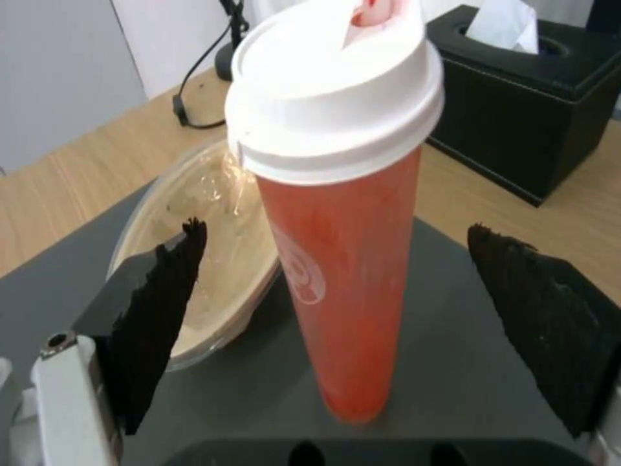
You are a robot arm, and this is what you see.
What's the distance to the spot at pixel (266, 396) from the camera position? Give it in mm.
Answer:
I'd say 246 millimeters.
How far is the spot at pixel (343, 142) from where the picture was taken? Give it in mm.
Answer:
99 millimeters, roughly.
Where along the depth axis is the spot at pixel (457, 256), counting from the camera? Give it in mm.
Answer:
About 300 millimeters.
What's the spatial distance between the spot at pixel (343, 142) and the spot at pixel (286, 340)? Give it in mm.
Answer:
Best guess: 199 millimeters.
